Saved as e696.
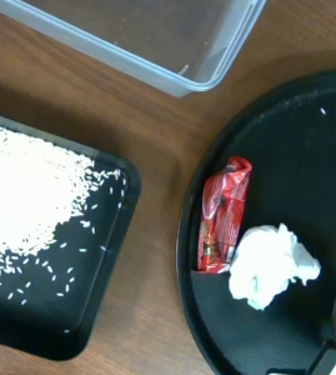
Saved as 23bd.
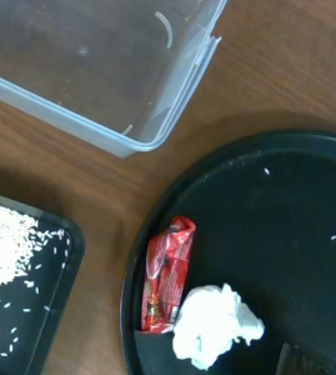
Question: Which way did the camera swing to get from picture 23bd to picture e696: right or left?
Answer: left

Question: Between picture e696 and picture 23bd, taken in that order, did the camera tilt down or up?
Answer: up

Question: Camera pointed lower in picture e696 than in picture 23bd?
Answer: yes

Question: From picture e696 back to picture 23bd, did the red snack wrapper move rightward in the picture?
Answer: no

